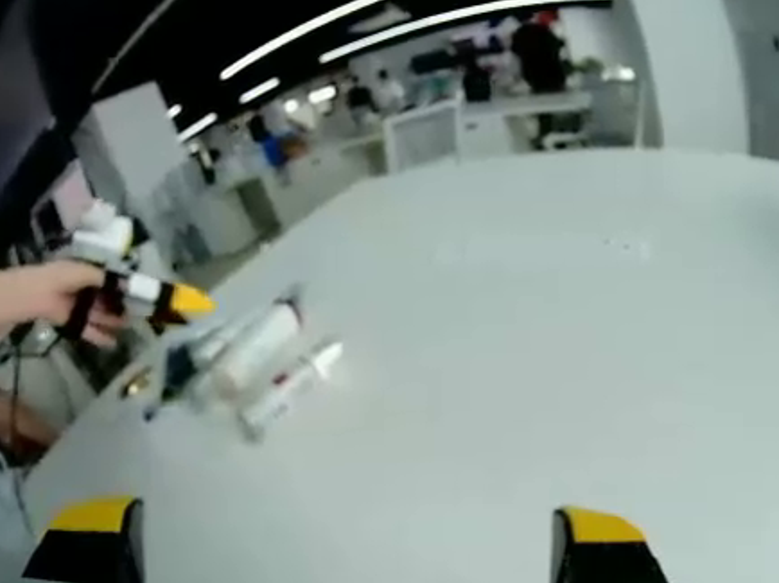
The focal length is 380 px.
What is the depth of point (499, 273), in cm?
41.1
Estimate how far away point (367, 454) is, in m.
0.27
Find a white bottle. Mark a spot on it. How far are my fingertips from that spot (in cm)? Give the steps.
Where the fingertips would meet: pixel (374, 489), depth ≈ 12.8 cm
White bottle: pixel (293, 382), depth ≈ 33.9 cm
Forward = object depth − fingertip depth = 33.9 − 12.8 = 21.1 cm
Right of the fingertips ≈ -5.5 cm
Down from the fingertips ≈ -1.1 cm
Straight-line distance = √(forward² + right² + down²) = √(21.1² + (-5.5)² + (-1.1)²) = 21.8 cm
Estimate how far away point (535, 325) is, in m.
0.32
